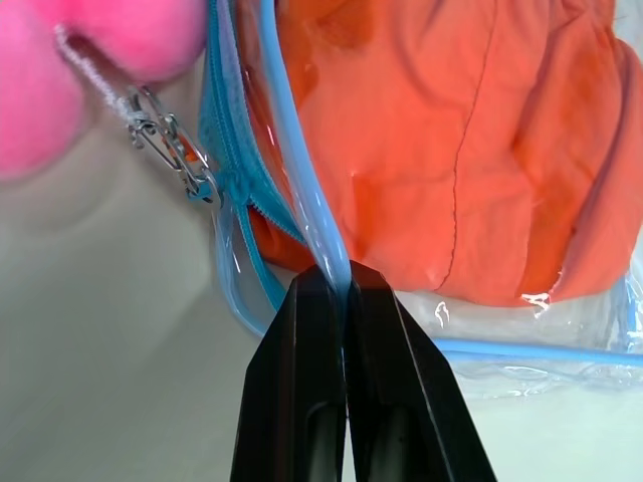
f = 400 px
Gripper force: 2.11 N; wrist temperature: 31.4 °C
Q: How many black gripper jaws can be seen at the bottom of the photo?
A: Two
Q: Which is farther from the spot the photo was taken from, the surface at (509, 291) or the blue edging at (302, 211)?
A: The surface at (509, 291)
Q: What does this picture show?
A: A black gripper is pinching the blue edge of a clear zipped pouch with orange fabric inside, next to a fluffy pink item on a pale surface.
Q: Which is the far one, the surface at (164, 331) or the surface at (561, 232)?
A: The surface at (561, 232)
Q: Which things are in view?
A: Clear zip pouch, orange fabric, pink fluffy item, metal clasp, black gripper jaws
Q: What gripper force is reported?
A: 2.11 N
